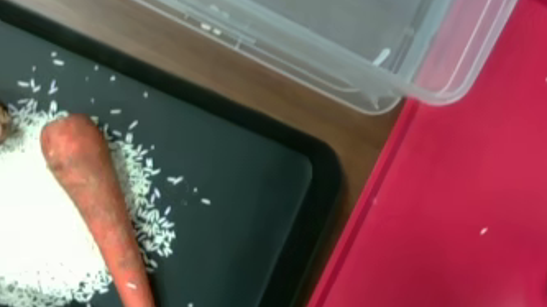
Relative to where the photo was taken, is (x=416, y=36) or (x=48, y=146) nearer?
(x=48, y=146)

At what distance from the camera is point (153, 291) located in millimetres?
354

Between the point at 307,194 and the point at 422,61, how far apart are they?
0.397 feet

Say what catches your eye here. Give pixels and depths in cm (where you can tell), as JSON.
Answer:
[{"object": "rice", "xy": [2, 233], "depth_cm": 33.7}, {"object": "clear tub", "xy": [464, 45]}, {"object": "carrot", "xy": [101, 219], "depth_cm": 32.0}]

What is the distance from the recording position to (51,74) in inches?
13.42

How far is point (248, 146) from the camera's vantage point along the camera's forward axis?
1.191 ft

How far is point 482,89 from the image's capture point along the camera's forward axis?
38.9cm

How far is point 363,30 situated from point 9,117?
0.785 feet

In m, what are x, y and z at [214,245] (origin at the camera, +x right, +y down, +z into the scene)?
(-0.040, 0.062, 0.360)

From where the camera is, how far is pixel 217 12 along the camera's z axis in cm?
35.4

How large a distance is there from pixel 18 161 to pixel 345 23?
234mm

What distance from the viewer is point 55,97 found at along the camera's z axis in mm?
342

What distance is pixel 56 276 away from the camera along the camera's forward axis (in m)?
0.344

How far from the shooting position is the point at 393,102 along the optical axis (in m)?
0.372

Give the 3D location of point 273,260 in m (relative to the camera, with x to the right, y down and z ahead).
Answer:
(0.000, 0.074, 0.366)

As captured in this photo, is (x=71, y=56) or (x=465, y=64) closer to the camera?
(x=465, y=64)

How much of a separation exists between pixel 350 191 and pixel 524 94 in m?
0.152

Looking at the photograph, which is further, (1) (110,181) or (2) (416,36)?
(2) (416,36)
